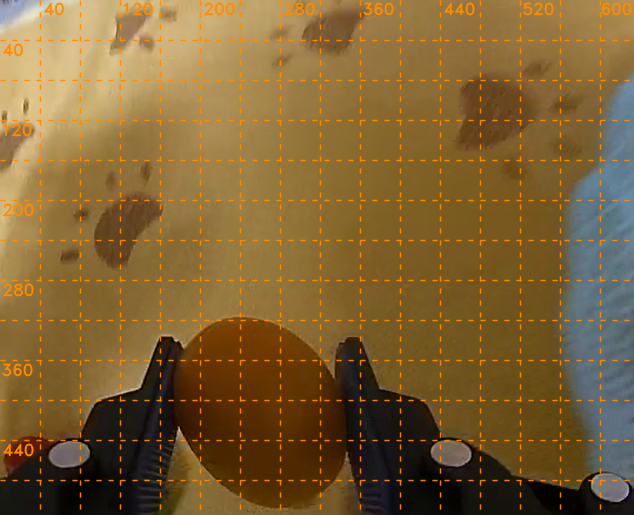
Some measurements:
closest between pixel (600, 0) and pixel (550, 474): Pixel (550, 474).
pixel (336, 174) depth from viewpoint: 238 mm.
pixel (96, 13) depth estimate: 365 mm.
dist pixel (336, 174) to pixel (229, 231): 55 mm.
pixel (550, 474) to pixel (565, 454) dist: 8 mm.
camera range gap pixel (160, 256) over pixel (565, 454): 91 mm.
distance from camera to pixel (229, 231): 241 mm.
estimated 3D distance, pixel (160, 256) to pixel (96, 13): 248 mm.
